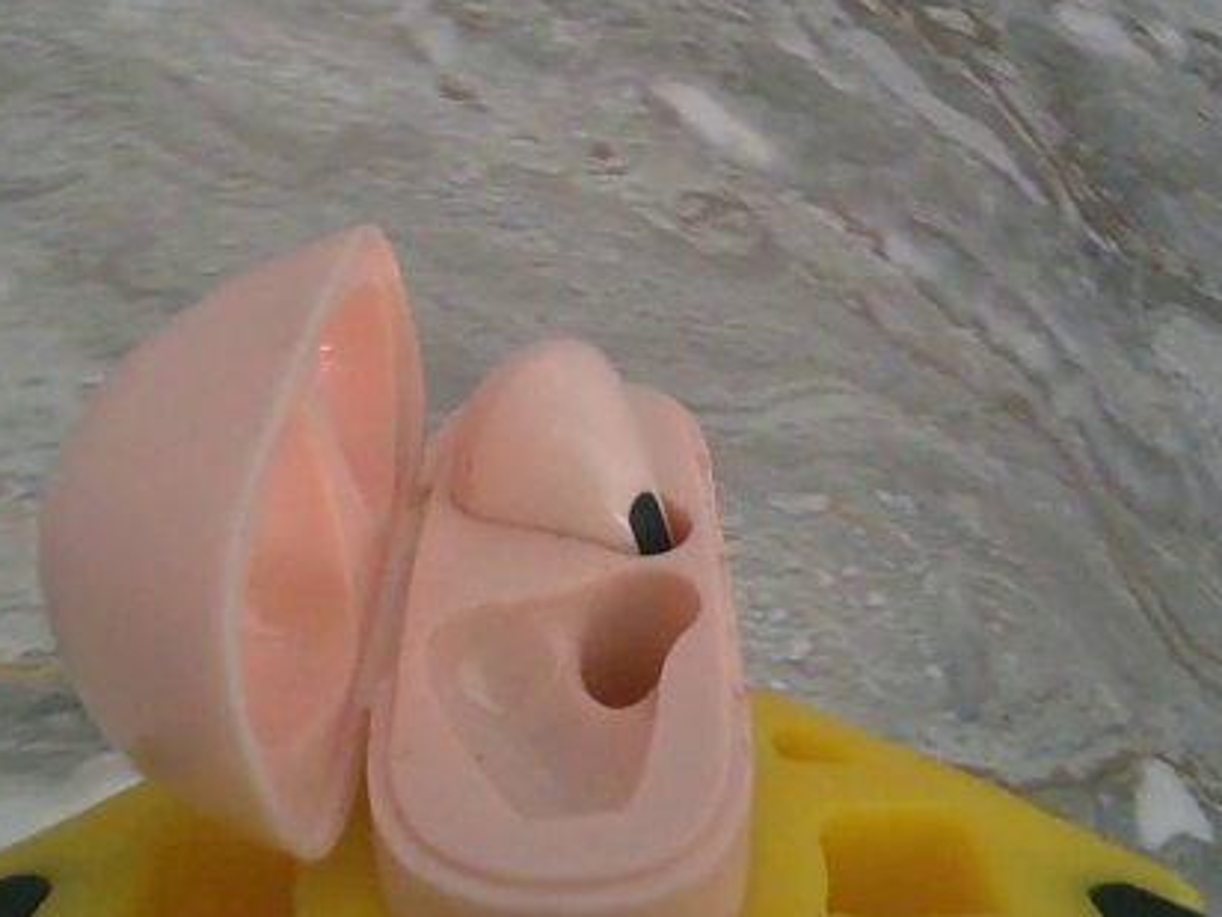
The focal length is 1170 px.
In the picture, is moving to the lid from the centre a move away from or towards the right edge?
away from
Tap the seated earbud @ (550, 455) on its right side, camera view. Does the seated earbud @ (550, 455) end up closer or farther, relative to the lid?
closer
